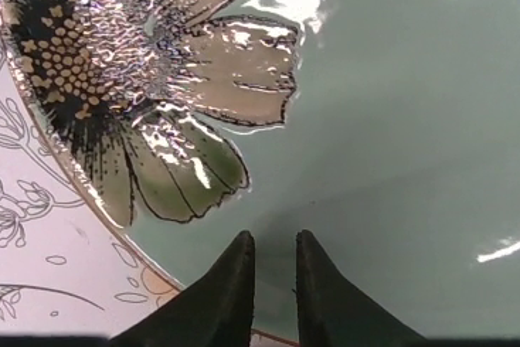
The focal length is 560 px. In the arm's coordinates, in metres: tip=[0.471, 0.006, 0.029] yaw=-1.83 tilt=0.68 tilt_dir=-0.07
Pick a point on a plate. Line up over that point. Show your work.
Plate: at (438, 51)
Where the gripper would land: (276, 239)
Offset right in the image ≈ 0.041 m
Offset up in the image ≈ 0.050 m
Image right, in the arm's axes = (cos(yaw), sin(yaw)) = (cos(-1.83), sin(-1.83)) = (-0.256, -0.967)
Image up, in the arm's axes = (-sin(yaw), cos(yaw)) = (0.967, -0.256)
Move = offset right × image right + offset up × image up = 0.041 × (-0.256, -0.967) + 0.050 × (0.967, -0.256) = (0.038, -0.052) m
Goal = tip + move = (0.471, 0.006) + (0.038, -0.052) = (0.509, -0.046) m
Length of the move = √(0.038² + (-0.052)²) = 0.064 m
Lined up before moving (within 0.02 m)? 0.064 ≥ 0.02, so no
